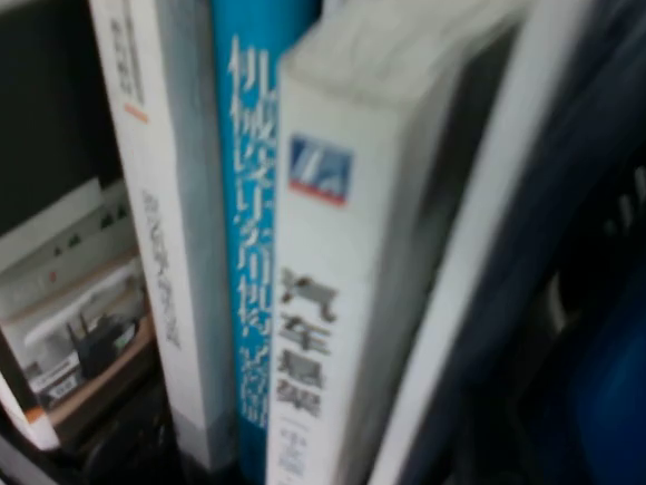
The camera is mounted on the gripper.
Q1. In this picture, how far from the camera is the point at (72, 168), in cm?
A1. Around 14 centimetres.

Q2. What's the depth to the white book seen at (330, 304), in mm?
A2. Around 81 millimetres.

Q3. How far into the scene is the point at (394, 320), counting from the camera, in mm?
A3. Around 87 millimetres.

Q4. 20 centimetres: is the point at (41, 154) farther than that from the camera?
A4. No.

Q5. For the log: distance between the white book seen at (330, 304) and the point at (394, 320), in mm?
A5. Around 11 millimetres.

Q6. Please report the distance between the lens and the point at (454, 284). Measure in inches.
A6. Around 3 inches.

